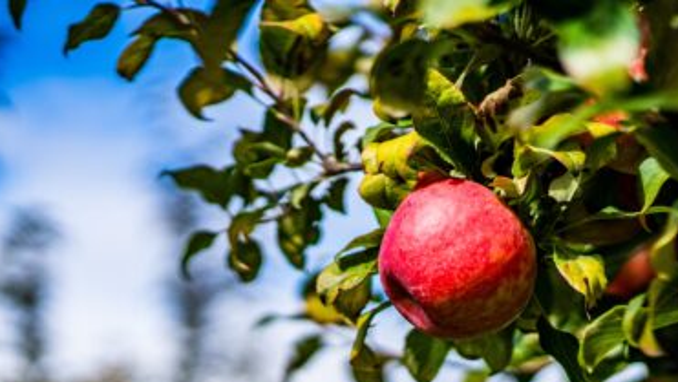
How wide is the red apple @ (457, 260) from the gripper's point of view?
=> About 77 millimetres across.
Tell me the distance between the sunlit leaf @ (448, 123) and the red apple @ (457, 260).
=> Approximately 72 millimetres.
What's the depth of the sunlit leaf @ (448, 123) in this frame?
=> About 804 millimetres.
